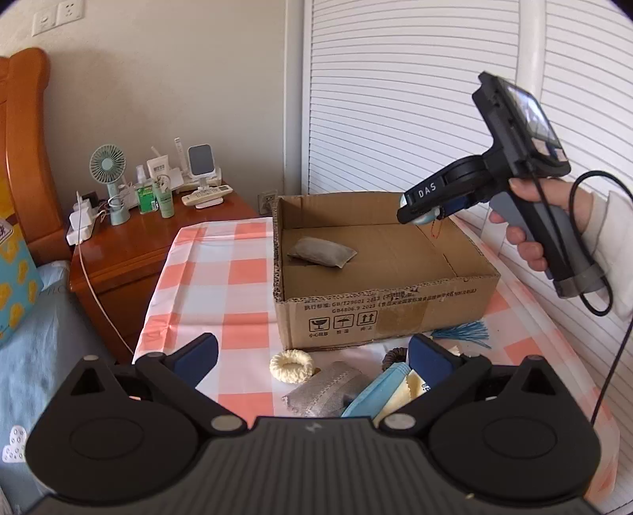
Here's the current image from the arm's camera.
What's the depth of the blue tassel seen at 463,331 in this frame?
About 0.326 m
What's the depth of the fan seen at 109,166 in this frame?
About 0.584 m
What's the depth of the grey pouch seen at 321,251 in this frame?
About 0.398 m
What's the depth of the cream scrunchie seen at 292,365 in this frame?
About 0.277 m
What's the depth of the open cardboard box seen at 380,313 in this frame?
About 0.288 m
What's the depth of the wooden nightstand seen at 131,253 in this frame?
About 0.546 m
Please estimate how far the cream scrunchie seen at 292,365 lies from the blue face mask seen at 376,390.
About 0.088 m
